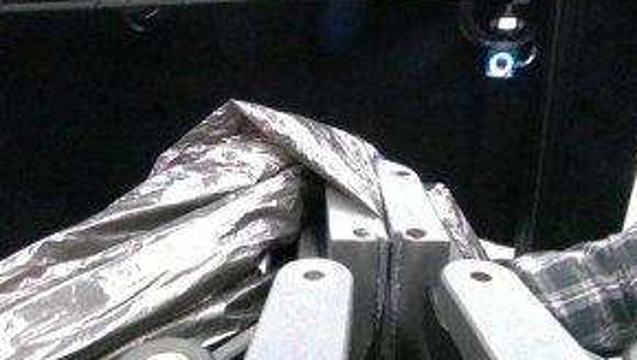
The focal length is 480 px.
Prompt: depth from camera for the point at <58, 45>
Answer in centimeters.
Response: Approximately 116 cm.

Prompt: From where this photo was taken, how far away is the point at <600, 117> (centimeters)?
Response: 117 cm from the camera.

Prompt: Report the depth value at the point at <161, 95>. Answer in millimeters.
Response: About 1241 mm.

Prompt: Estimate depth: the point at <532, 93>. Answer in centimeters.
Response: I'd estimate 127 cm.

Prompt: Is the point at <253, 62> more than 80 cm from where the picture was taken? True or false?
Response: true

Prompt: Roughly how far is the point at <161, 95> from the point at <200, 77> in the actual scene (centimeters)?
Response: Around 11 cm, point to point.

